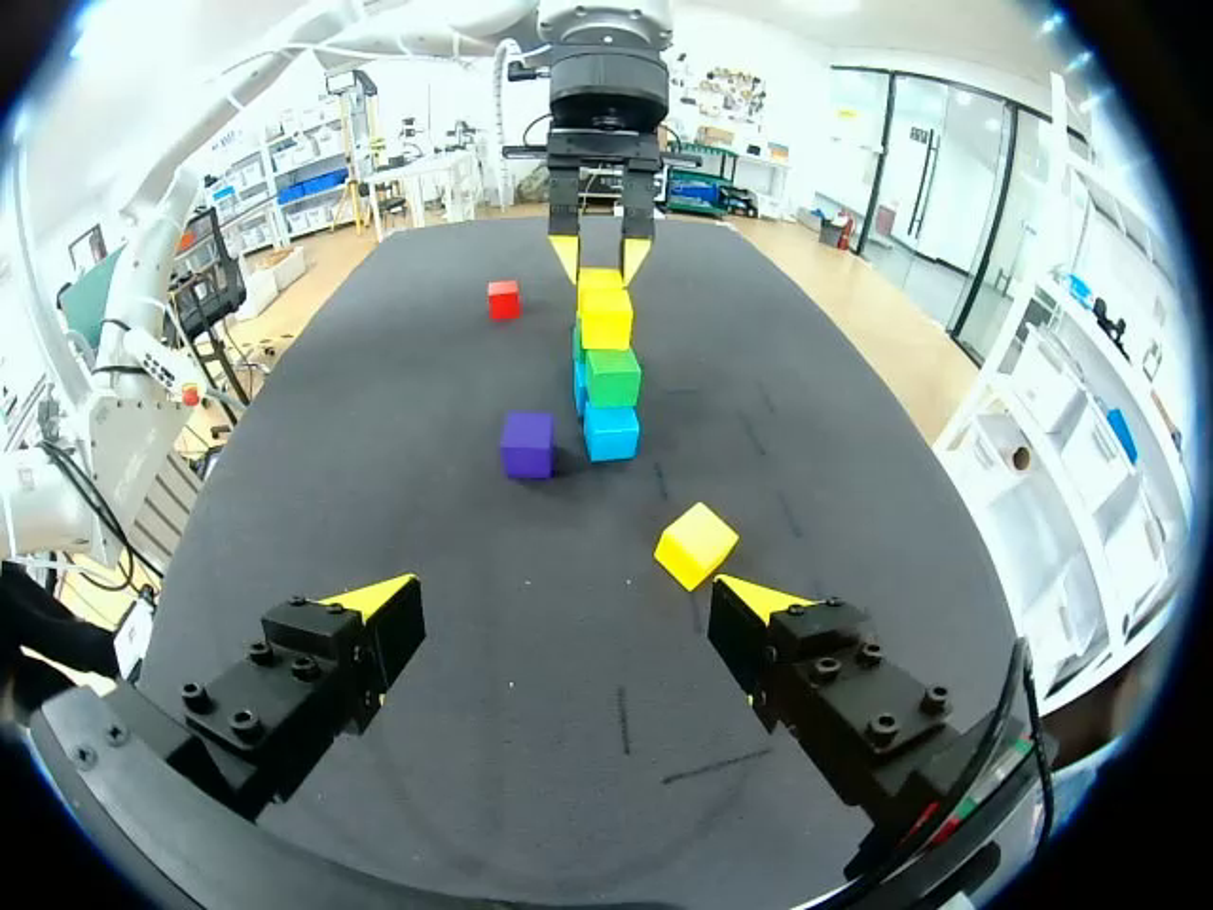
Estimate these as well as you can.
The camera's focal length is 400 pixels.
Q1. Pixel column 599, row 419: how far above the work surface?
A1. 1.2 in

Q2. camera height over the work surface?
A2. 8.1 in

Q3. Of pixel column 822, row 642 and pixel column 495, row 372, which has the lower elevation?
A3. Pixel column 495, row 372

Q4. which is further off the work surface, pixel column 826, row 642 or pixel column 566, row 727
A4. Pixel column 826, row 642

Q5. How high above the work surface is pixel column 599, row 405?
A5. 1.4 in

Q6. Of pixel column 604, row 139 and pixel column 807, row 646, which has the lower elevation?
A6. Pixel column 807, row 646

